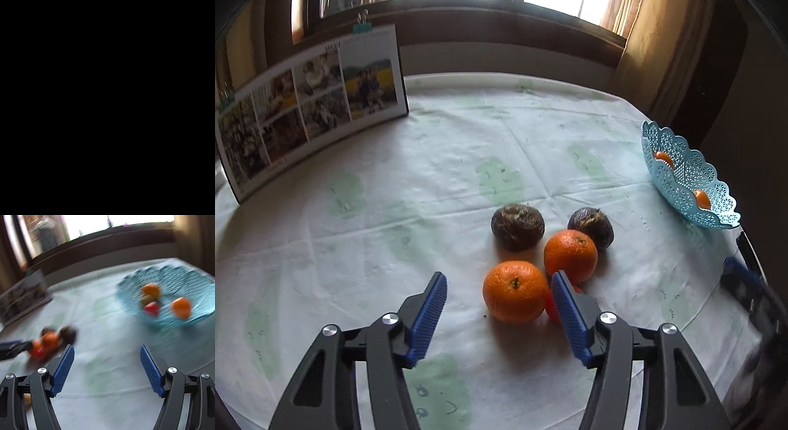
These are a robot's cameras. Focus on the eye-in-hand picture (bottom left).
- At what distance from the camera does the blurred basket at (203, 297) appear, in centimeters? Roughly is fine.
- 19 centimeters.
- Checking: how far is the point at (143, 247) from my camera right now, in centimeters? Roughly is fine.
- 66 centimeters.
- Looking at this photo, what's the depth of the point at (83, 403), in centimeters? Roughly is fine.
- 13 centimeters.
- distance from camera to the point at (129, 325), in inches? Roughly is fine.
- 9 inches.
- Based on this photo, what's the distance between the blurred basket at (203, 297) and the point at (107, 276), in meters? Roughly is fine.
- 0.36 meters.
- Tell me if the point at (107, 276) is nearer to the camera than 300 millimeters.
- Nope.
